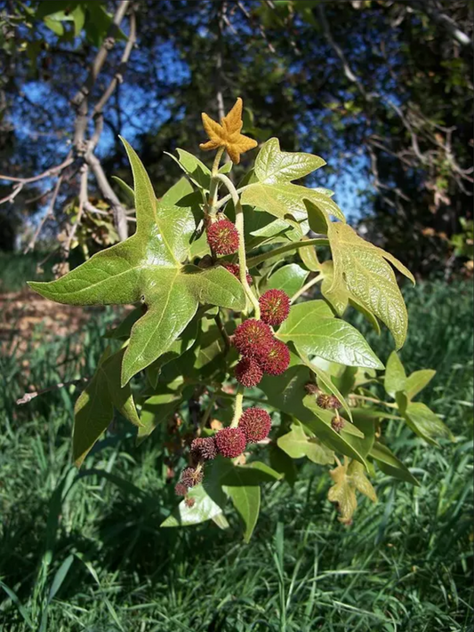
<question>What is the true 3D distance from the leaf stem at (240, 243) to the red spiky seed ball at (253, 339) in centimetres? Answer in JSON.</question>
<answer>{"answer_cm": 5.2}</answer>
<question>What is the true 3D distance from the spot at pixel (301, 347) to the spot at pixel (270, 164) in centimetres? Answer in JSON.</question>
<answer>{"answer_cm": 10.4}</answer>
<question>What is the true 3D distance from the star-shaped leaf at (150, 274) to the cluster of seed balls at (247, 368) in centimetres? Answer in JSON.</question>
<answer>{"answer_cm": 7.1}</answer>
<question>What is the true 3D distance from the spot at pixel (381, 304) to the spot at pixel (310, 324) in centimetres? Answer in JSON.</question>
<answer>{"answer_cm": 7.0}</answer>
